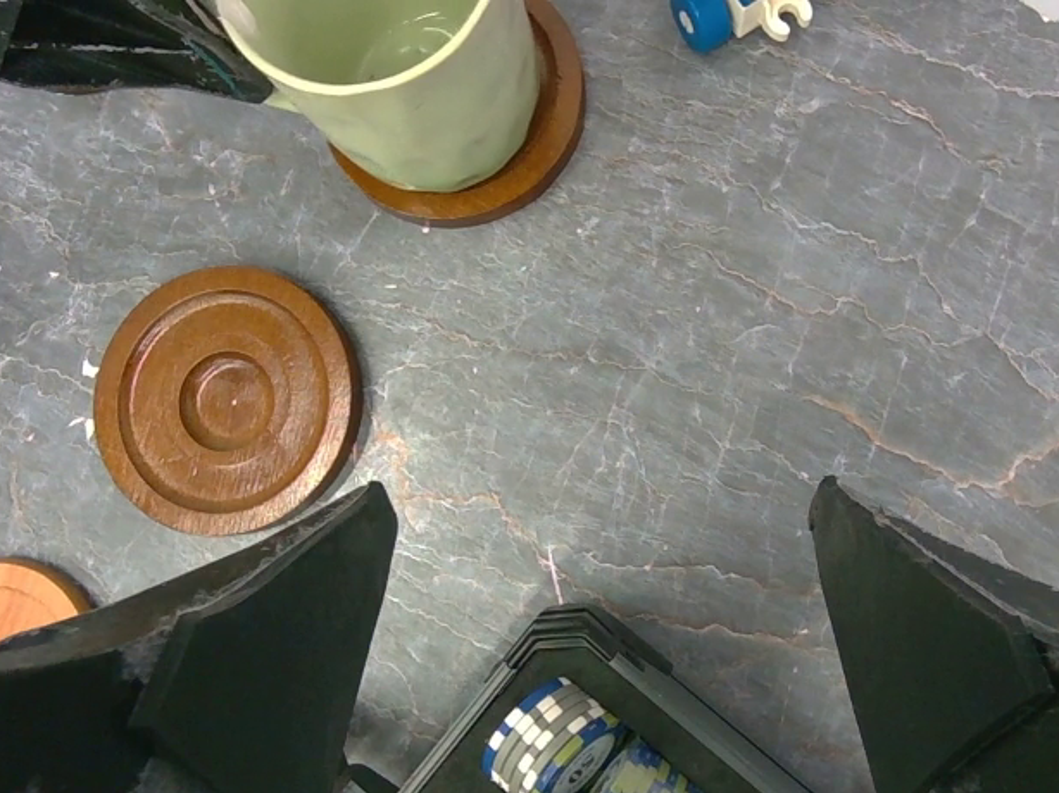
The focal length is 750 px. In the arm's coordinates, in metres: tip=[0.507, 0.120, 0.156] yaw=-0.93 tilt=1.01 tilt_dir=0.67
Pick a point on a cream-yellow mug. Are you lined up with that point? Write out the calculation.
Cream-yellow mug: at (452, 104)
Where the gripper would land if lowered vertically: (622, 505)
Offset right in the picture ≈ -0.051 m
Offset up in the picture ≈ 0.124 m
Picture right, in the arm's axes = (cos(yaw), sin(yaw)) = (cos(-0.93), sin(-0.93)) = (0.598, -0.802)
Picture up, in the arm's axes = (-sin(yaw), cos(yaw)) = (0.802, 0.598)
Move = offset right × picture right + offset up × picture up = -0.051 × (0.598, -0.802) + 0.124 × (0.802, 0.598) = (0.069, 0.115) m
New position = tip + move = (0.507, 0.120) + (0.069, 0.115) = (0.576, 0.235) m
Length of the move = √(0.069² + 0.115²) = 0.134 m
Lined up (within 0.02 m)? 0.134 ≥ 0.02, so no
